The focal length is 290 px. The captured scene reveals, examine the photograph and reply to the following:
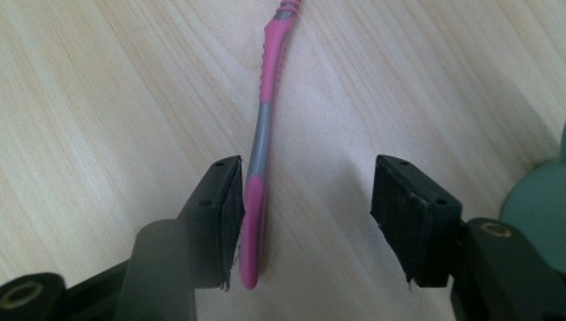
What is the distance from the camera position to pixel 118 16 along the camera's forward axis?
142 millimetres

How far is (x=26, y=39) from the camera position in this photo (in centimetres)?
14.4

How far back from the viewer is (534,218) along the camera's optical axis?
4.27 inches

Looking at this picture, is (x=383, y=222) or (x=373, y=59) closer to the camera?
(x=383, y=222)

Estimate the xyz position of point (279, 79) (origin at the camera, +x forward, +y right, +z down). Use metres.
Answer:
(0.135, -0.001, -0.037)

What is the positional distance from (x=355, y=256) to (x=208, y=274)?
0.261 feet

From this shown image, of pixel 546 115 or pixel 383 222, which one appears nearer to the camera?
pixel 383 222

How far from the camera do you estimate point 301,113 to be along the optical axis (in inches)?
5.26

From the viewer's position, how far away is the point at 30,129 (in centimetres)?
14.0

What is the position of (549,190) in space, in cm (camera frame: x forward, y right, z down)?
(10.8, 10.0, 1.1)

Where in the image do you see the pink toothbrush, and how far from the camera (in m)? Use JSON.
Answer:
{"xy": [262, 146], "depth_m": 0.131}

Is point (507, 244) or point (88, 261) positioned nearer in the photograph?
point (507, 244)

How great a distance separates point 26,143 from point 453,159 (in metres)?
0.20

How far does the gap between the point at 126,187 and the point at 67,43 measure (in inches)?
3.08

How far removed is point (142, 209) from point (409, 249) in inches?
4.54

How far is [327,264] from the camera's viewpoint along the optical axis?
5.16 inches

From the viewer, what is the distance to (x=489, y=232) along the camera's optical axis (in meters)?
0.06

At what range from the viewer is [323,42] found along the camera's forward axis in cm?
13.5
